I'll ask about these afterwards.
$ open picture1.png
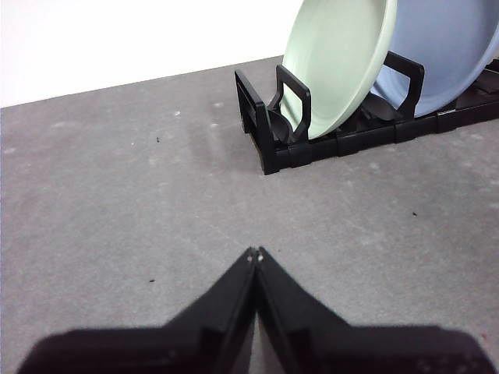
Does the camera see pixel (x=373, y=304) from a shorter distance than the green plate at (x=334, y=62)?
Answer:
Yes
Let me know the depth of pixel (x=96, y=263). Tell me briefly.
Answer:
The camera sees pixel (x=96, y=263) at a depth of 28.9 centimeters.
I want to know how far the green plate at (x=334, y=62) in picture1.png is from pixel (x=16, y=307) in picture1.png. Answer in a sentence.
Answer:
The distance separating the green plate at (x=334, y=62) in picture1.png and pixel (x=16, y=307) in picture1.png is roughly 36.6 centimeters.
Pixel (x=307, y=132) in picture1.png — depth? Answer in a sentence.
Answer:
Pixel (x=307, y=132) in picture1.png has a depth from the camera of 36.6 centimeters.
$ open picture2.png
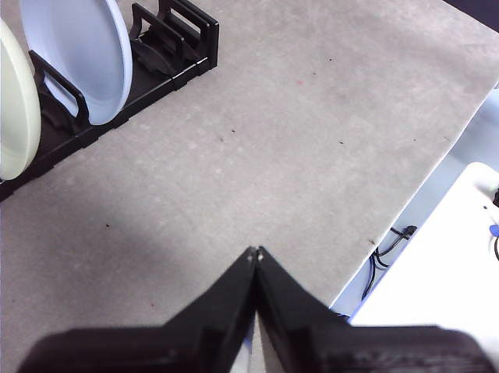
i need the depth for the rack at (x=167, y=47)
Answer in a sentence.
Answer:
In this image, the depth of the rack at (x=167, y=47) is roughly 55.2 centimeters.
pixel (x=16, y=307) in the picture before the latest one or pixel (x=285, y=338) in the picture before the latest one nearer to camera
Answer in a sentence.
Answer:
Comparing how far pixel (x=16, y=307) in the picture before the latest one and pixel (x=285, y=338) in the picture before the latest one are from the camera, the nearer is pixel (x=285, y=338) in the picture before the latest one.
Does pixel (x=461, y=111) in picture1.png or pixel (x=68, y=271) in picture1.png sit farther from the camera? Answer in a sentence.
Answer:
Looking at pixel (x=461, y=111) in picture1.png and pixel (x=68, y=271) in picture1.png, the one further back is pixel (x=461, y=111) in picture1.png.
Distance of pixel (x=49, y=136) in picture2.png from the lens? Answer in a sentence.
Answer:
Relative to the camera, pixel (x=49, y=136) in picture2.png sits at a depth of 45.4 centimeters.
